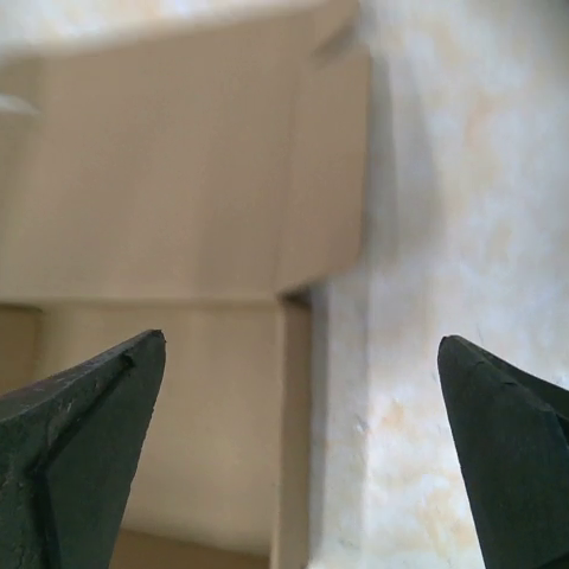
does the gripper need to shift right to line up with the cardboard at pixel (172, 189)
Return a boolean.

false

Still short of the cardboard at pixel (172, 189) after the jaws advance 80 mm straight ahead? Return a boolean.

true

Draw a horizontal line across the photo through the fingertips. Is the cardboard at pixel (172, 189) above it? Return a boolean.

true

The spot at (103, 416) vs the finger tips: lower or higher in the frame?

lower

